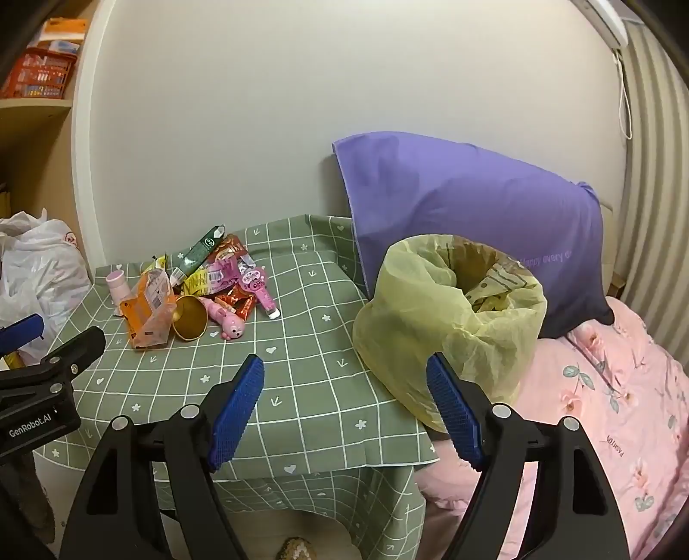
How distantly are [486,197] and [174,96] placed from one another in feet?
2.309

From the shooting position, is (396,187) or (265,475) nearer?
(265,475)

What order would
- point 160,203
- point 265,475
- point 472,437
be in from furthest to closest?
1. point 160,203
2. point 265,475
3. point 472,437

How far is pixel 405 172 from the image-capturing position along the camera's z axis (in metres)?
0.471

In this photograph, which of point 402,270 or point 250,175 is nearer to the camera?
point 402,270

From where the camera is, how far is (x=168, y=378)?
292 millimetres

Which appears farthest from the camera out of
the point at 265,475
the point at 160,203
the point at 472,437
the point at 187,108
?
the point at 160,203

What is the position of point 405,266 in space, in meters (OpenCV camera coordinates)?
(0.070, -0.027, 0.305)

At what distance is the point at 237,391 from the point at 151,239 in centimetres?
58.8

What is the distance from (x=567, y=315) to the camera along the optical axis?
0.696 metres

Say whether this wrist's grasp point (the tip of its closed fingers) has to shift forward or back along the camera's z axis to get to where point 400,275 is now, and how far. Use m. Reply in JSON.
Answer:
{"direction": "forward", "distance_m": 0.152}

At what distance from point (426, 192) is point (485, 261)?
0.199 metres

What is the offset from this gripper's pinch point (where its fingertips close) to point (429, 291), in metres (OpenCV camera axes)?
(0.078, -0.034, 0.111)

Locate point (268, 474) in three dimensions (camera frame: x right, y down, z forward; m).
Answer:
(-0.095, 0.228, 0.260)

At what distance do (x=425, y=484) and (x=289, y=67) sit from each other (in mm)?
810

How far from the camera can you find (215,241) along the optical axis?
1.507 feet

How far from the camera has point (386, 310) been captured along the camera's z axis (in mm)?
277

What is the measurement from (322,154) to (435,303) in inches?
16.78

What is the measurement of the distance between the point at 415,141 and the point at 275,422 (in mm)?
565

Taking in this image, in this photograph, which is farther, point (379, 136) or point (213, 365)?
point (379, 136)

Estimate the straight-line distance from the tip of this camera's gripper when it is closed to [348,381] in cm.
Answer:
20.3

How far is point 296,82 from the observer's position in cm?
41.5

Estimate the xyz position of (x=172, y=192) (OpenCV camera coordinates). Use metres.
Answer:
(-0.370, -0.207, 0.453)

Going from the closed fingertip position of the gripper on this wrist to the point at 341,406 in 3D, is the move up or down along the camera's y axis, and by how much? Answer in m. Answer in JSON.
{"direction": "down", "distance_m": 0.098}

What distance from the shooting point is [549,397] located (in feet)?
1.402

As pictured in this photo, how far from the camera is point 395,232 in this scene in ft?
1.544

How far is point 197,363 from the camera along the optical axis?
1.064 feet
